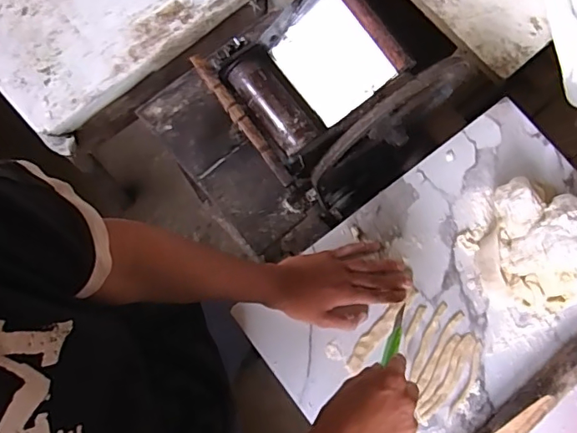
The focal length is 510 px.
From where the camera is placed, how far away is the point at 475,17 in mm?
976

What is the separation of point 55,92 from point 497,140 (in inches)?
30.23

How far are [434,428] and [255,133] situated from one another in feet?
1.443

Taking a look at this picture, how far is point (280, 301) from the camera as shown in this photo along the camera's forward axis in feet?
1.939

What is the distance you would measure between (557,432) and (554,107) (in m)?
0.748

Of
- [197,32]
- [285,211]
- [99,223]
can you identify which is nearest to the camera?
[99,223]

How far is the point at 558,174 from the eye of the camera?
2.267 feet

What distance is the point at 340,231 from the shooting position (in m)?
0.660

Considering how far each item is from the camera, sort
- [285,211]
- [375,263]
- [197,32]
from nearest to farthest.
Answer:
[375,263], [285,211], [197,32]

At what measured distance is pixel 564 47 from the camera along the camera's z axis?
92.9cm

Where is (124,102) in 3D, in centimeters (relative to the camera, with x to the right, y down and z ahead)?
(-32.4, -22.4, 100.4)

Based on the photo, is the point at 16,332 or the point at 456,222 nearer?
the point at 16,332

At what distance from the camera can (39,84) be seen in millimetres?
937

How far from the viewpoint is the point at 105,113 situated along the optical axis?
989 millimetres

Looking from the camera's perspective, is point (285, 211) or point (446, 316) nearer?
point (446, 316)

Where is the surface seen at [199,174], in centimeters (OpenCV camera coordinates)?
(-15.9, -7.5, 90.6)

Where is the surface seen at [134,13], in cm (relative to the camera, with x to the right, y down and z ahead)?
(-29.4, -38.8, 97.8)

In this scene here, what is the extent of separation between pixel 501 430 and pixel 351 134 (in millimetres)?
388

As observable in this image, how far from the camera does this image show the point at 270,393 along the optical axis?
50.52 inches

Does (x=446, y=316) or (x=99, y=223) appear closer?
(x=99, y=223)

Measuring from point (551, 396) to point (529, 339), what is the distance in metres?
0.072

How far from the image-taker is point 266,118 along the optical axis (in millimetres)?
694

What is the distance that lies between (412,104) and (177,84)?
0.465 m
